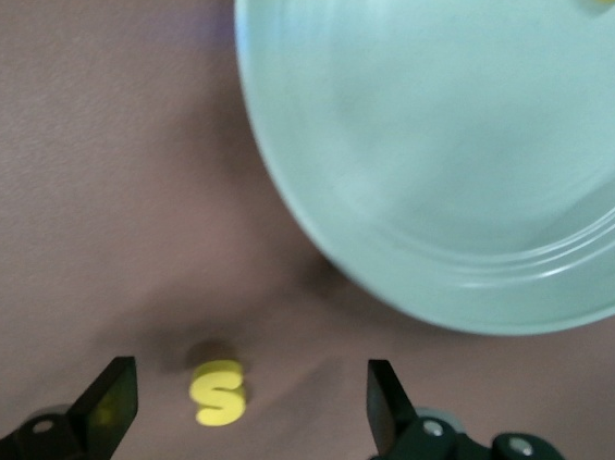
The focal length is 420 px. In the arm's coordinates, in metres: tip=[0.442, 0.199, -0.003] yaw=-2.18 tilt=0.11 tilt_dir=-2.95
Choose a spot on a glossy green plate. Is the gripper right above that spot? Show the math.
Glossy green plate: at (437, 97)
Where the gripper would land: (255, 362)
Error right in the image ≈ 0.066 m
Error up in the image ≈ 0.103 m
Image right, in the arm's axes = (cos(yaw), sin(yaw)) = (cos(-2.18), sin(-2.18)) = (-0.572, -0.820)
Image up, in the arm's axes = (-sin(yaw), cos(yaw)) = (0.820, -0.572)
Move = error right * image right + error up * image up = 0.066 * (-0.572, -0.820) + 0.103 * (0.820, -0.572) = (0.047, -0.113) m
New position = tip + move = (0.442, 0.199) + (0.047, -0.113) = (0.489, 0.086) m
Length of the move = sqrt(0.047^2 + (-0.113)^2) = 0.122 m
Lined up (within 0.02 m)? 0.122 >= 0.02, so no
